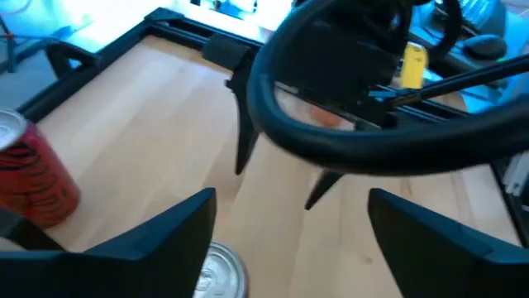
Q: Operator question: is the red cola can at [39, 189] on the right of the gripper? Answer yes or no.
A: no
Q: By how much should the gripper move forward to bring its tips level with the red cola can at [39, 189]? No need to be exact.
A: 11 centimeters
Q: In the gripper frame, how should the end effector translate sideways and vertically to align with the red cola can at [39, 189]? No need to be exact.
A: left 21 centimeters, down 6 centimeters
